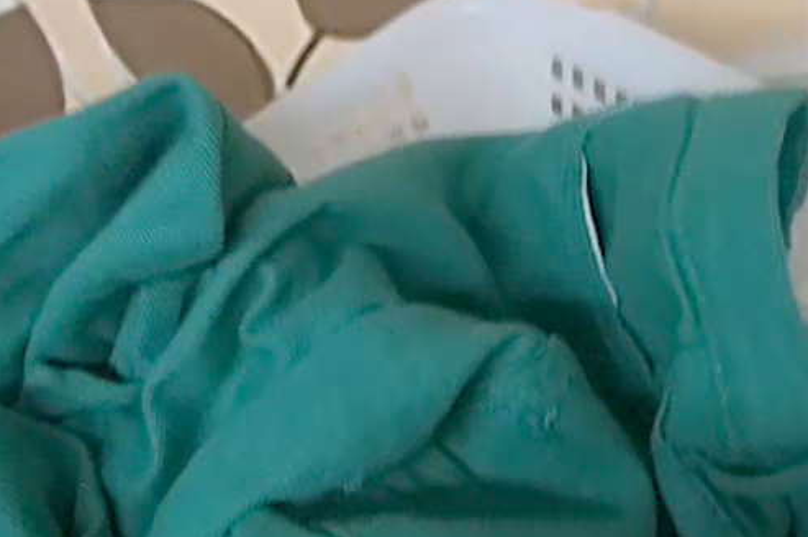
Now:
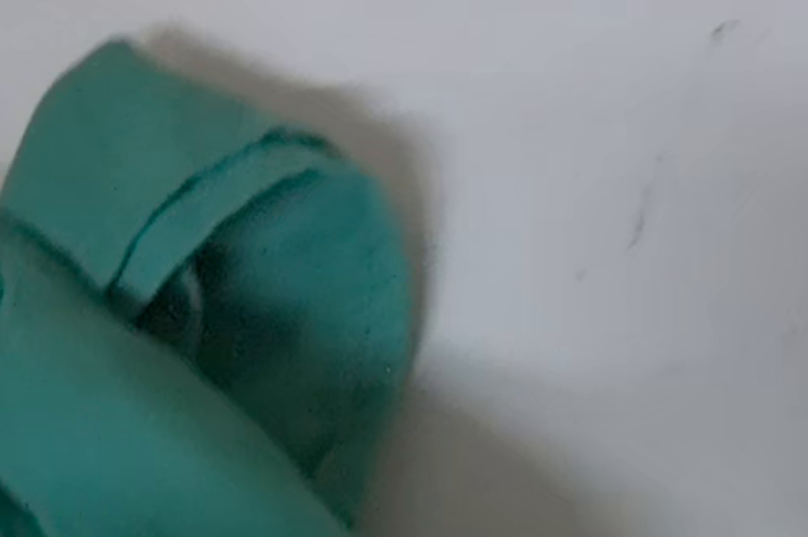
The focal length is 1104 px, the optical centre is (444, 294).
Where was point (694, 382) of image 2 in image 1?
out of view
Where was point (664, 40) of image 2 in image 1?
out of view
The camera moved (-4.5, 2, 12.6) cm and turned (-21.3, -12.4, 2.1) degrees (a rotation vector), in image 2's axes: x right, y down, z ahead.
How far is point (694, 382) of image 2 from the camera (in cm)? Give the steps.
Same point in image 1: out of view, so can't triangulate
Depth by eye ≈ 24.3 cm
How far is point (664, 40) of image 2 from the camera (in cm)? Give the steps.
Same point in image 1: out of view, so can't triangulate
Depth by eye ≈ 27.5 cm
